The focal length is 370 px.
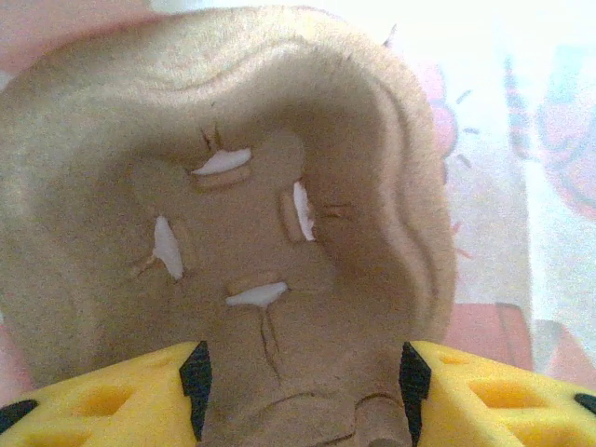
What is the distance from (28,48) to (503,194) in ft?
0.55

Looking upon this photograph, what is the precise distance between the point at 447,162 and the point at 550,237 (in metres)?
0.06

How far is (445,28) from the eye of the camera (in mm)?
130

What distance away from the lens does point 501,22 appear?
0.13m

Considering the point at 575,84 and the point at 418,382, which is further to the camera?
the point at 575,84

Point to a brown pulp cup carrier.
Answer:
[278,141]

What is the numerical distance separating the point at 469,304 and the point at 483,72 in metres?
0.09

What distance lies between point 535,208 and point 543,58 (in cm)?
5.8

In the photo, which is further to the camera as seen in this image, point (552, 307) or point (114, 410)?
point (552, 307)

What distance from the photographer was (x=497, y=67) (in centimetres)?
13.6

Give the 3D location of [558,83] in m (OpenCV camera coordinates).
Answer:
(0.102, -0.055, 0.143)

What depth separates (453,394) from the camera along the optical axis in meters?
0.07

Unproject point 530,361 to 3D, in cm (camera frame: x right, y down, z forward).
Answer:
(10.2, 6.1, 16.0)

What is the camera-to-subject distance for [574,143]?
0.15 m

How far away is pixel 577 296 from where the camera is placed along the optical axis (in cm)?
16.1

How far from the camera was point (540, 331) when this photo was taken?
0.16 metres

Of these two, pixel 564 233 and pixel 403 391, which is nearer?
pixel 403 391

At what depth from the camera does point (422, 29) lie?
128 mm
